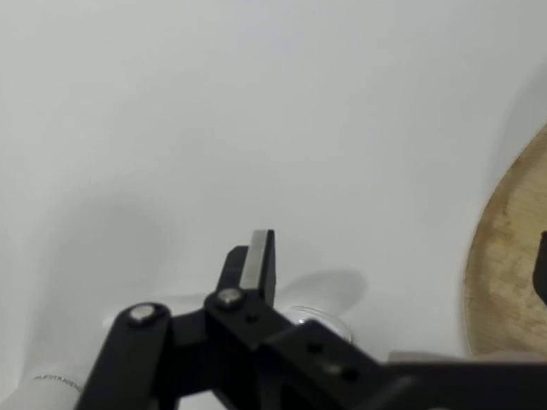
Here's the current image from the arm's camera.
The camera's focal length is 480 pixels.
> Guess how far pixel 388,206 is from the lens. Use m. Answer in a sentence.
That's 0.319 meters.
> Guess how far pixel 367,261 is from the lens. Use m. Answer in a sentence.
That's 0.330 meters.
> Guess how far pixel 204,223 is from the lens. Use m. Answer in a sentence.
That's 0.321 meters.
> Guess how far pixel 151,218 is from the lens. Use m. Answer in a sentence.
That's 0.320 meters.
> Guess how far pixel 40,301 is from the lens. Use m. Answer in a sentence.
That's 0.337 meters.
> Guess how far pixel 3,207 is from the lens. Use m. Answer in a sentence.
That's 0.318 meters.
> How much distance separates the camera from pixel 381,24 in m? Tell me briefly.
Looks like 0.285 meters.
